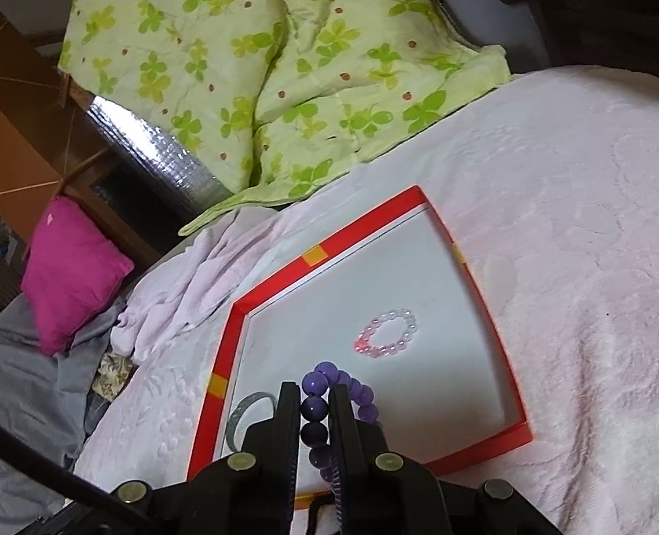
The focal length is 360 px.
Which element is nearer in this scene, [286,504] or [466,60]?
[286,504]

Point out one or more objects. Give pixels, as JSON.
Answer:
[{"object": "purple bead bracelet", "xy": [314, 383]}]

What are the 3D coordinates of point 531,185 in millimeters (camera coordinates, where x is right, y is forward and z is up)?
(190, 290, 80)

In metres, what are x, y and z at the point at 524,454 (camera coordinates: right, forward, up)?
(0.104, 0.147, -0.094)

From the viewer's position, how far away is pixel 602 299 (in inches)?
7.03

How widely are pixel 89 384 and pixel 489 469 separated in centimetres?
79.7

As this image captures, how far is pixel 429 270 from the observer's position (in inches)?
11.40

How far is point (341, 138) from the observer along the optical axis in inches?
27.29

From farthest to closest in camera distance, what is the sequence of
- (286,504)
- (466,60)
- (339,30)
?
(339,30) > (466,60) > (286,504)

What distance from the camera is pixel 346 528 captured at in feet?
0.209

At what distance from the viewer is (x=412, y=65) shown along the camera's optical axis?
25.47 inches

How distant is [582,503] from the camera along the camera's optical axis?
4.12 inches

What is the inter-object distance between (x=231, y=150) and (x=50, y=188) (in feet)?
1.900

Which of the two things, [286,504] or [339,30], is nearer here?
[286,504]

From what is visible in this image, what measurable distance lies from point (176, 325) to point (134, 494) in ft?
2.040

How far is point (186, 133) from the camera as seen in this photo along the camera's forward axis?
86.6 centimetres

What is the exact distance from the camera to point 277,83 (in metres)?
0.759

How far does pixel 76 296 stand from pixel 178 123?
0.534 meters
